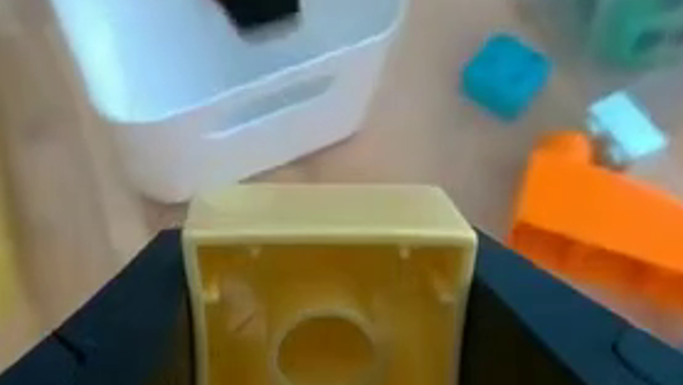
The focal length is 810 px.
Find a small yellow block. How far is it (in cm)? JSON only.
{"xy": [331, 267], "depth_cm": 8.7}
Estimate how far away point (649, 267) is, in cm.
33.1
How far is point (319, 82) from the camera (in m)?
0.337
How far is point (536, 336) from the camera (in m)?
0.073
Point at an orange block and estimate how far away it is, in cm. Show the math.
Location: (597, 225)
Edges: (601, 285), (662, 193)
Span in the image = √((662 - 601)² + (285 - 193)²) = 110 px
Actual span ≈ 4.7 cm
Distance from the camera = focal length · actual span / span in the image = 810 · 4.7 / 110 = 34.6 cm
